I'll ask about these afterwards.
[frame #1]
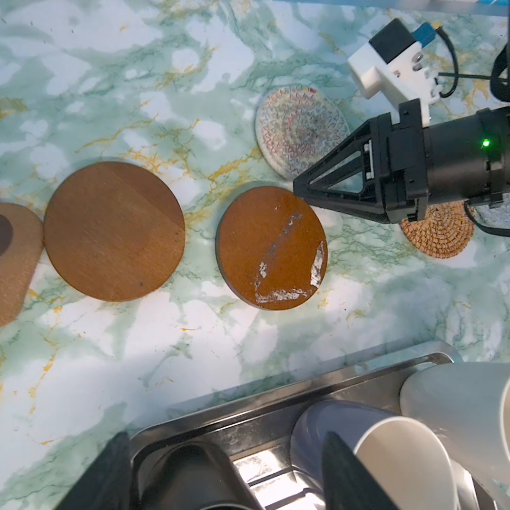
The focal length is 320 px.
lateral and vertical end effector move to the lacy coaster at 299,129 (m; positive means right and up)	[+0.08, +0.06]
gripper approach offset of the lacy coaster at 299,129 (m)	0.29
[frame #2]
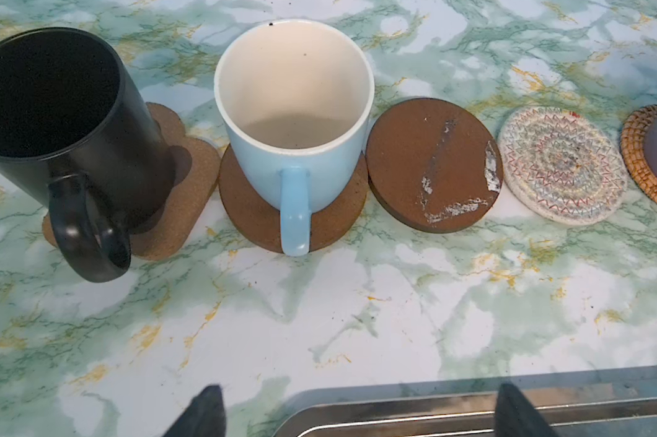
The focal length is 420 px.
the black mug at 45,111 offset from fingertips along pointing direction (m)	0.19
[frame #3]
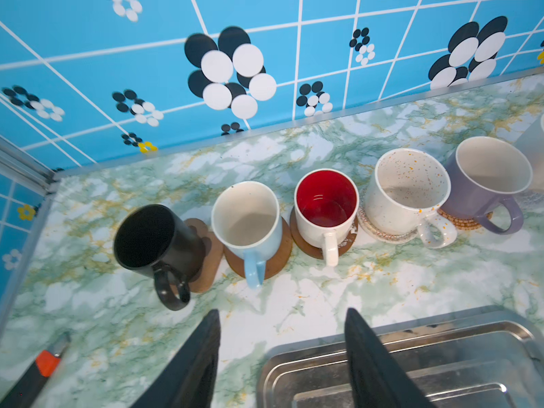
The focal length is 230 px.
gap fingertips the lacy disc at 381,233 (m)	0.31
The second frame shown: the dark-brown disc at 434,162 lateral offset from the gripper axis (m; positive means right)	+0.06
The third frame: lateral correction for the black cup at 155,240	left
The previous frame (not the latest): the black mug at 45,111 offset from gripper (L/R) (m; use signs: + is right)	-0.19
